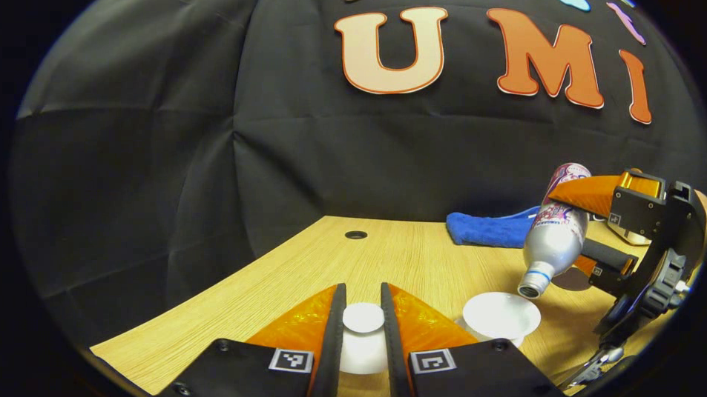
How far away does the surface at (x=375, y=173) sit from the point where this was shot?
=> It's 647 mm away.
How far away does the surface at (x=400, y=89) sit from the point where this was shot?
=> It's 551 mm away.
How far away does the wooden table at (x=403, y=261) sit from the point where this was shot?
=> It's 440 mm away.
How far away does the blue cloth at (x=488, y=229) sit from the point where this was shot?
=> It's 499 mm away.
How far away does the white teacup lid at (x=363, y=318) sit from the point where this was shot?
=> It's 106 mm away.
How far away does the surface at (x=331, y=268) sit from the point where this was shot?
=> It's 411 mm away.
